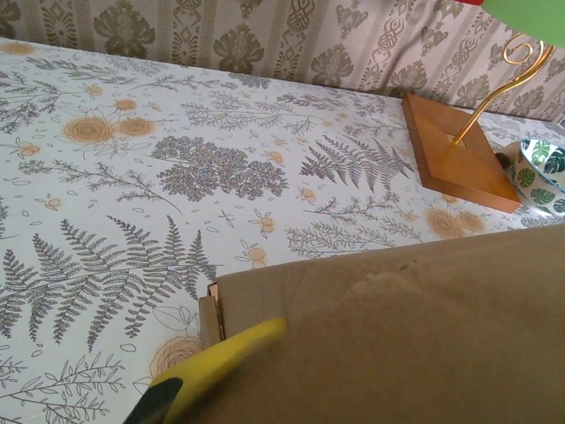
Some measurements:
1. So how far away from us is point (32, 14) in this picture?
around 386 millimeters
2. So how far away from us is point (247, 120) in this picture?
around 399 millimeters
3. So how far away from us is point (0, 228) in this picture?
around 231 millimeters
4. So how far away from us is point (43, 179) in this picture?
around 267 millimeters
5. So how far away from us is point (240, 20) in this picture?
around 437 millimeters
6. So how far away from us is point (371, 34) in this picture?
around 489 millimeters
